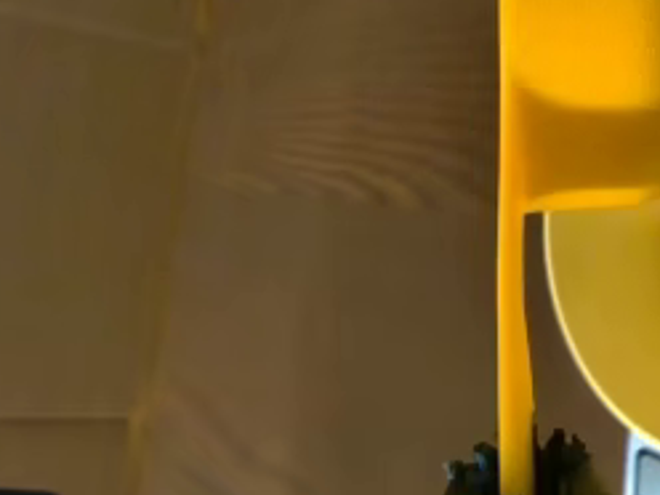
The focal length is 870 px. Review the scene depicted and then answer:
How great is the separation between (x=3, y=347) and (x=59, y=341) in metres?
0.048

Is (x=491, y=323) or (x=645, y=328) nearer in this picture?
(x=645, y=328)

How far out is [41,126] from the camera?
0.872m

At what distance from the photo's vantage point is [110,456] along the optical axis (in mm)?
941

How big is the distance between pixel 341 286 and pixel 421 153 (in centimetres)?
11.2

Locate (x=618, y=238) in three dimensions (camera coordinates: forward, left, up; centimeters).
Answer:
(22.8, -7.9, 0.2)

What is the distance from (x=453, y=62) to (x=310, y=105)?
0.646 feet

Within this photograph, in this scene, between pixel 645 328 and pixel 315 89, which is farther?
pixel 315 89

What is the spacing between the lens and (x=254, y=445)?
652 millimetres

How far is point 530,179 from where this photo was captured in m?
0.108

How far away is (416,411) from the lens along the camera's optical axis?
44.6 centimetres

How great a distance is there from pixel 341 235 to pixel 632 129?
1.467ft

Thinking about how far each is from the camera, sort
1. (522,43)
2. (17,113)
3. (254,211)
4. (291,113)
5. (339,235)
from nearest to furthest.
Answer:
(522,43)
(339,235)
(291,113)
(254,211)
(17,113)

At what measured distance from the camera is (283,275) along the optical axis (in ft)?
2.087

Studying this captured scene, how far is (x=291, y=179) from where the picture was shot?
647 millimetres

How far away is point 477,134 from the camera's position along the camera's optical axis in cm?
42.2

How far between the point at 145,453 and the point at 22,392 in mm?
131

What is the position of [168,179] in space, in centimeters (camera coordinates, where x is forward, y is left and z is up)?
(92.4, 15.7, 7.0)

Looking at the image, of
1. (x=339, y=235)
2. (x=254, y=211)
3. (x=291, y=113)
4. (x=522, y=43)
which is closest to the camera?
(x=522, y=43)

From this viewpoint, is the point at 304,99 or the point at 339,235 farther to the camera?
the point at 304,99

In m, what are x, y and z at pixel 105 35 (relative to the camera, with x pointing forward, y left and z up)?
(0.884, 0.211, 0.205)

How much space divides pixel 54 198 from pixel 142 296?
0.128 metres

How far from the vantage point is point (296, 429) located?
1.916 ft
